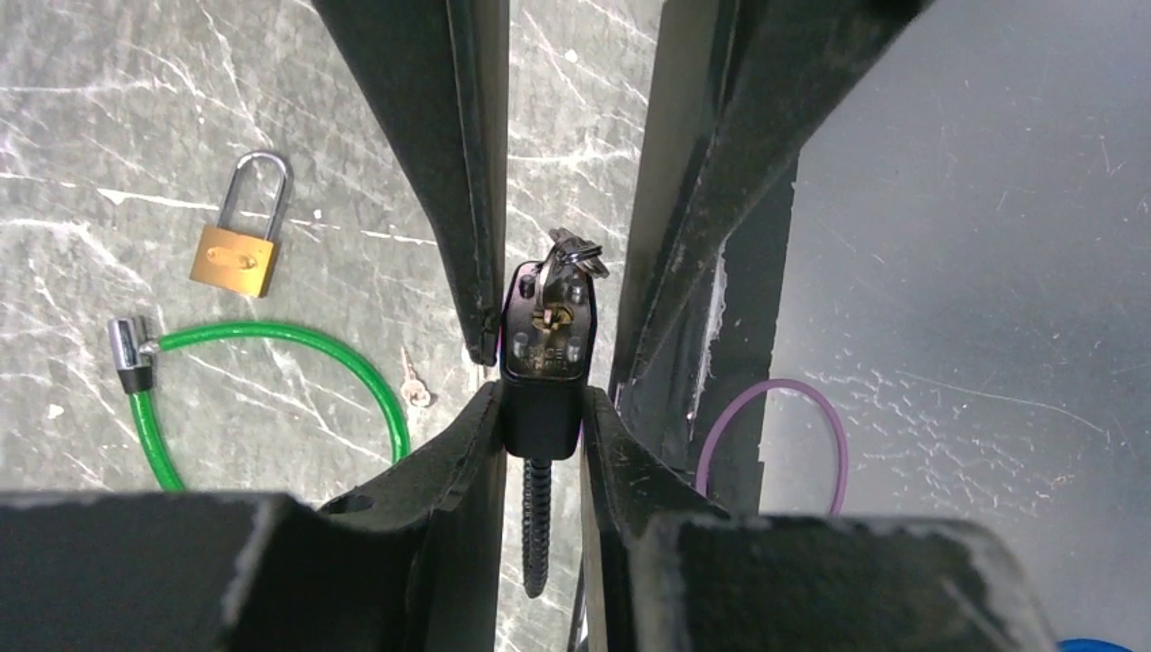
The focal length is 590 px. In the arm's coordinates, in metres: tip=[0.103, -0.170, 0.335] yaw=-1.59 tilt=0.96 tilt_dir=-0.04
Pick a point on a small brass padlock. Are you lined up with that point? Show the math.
Small brass padlock: pixel (234, 264)
Spot straight below the gripper: (550, 398)
Error right in the image ≈ -0.254 m
Error up in the image ≈ 0.090 m
Image right, in the arm's axes = (cos(yaw), sin(yaw)) = (cos(-1.59), sin(-1.59)) = (-0.019, -1.000)
Image up, in the arm's axes = (-sin(yaw), cos(yaw)) = (1.000, -0.019)
Move = error right * image right + error up * image up = -0.254 * (-0.019, -1.000) + 0.090 * (1.000, -0.019) = (0.095, 0.252) m
Target = tip + move = (0.103, -0.170) + (0.095, 0.252) = (0.198, 0.082) m
Length of the move = sqrt(0.095^2 + 0.252^2) = 0.269 m
Lined up (within 0.02 m)? 0.269 >= 0.02, so no
